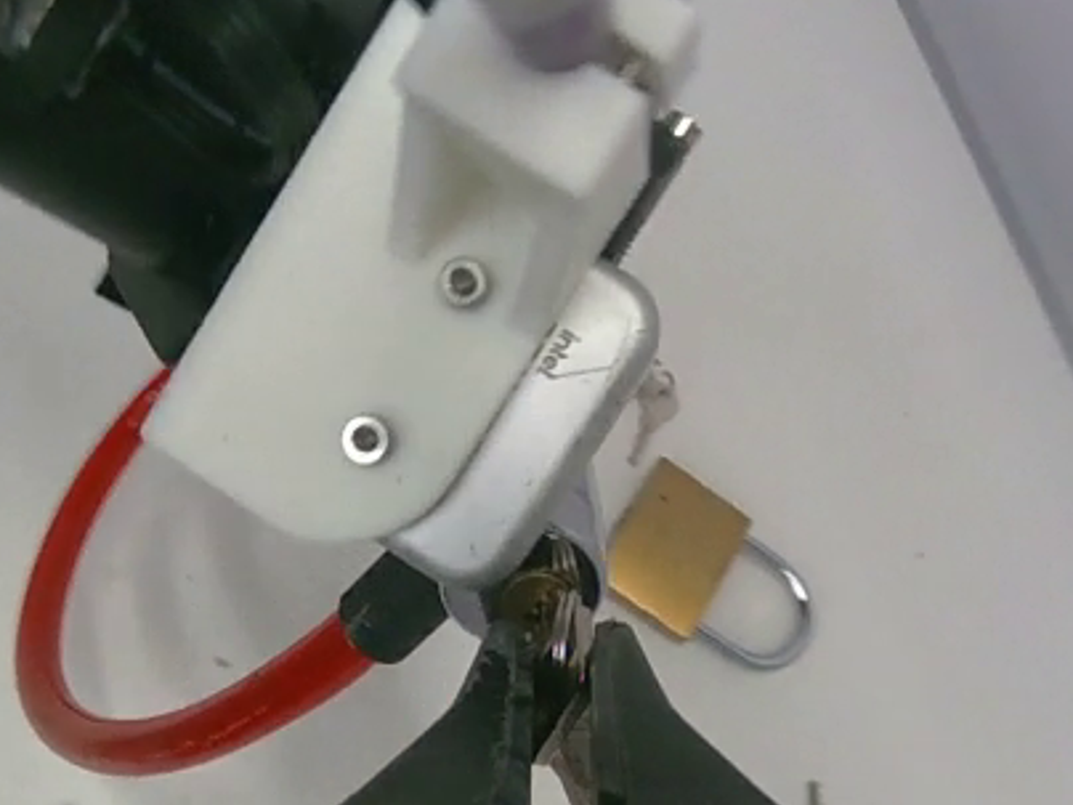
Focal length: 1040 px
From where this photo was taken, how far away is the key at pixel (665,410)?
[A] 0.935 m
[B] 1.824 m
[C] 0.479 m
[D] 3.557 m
C
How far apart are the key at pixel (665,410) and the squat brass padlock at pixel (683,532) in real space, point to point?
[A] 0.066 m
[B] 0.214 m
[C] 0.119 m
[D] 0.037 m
A
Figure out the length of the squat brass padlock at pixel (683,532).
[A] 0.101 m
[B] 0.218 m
A
